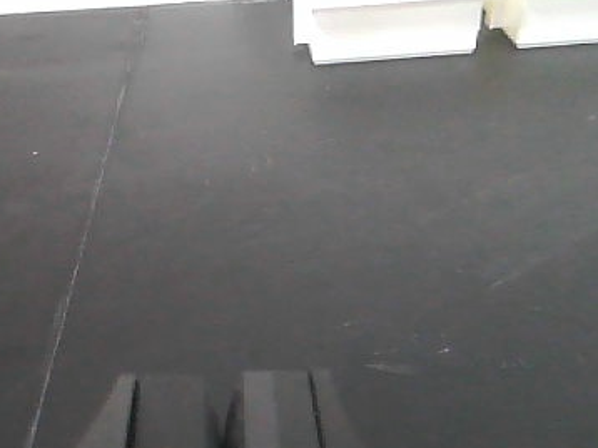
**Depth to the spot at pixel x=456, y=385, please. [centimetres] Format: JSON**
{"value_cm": 34.3}

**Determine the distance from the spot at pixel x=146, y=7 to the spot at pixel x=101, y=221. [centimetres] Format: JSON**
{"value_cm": 41.7}

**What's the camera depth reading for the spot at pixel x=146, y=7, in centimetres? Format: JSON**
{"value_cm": 81.7}

